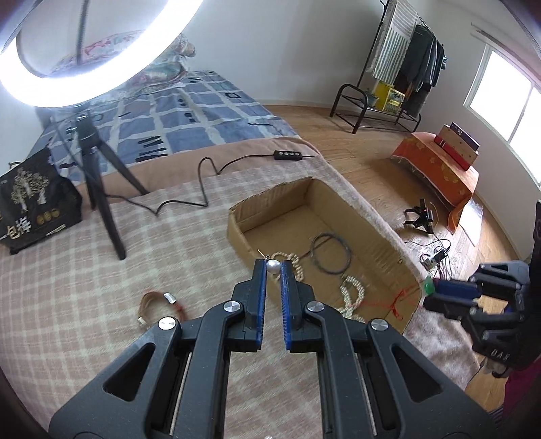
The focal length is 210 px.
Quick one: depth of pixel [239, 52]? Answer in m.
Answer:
1.144 m
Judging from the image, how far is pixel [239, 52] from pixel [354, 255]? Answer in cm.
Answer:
150.9 cm
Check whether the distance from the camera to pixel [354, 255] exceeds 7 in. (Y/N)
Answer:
Y
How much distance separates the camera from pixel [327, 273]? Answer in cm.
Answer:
29.0 cm
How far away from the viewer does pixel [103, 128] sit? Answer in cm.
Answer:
46.6 cm
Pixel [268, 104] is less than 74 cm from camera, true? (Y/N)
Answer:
N
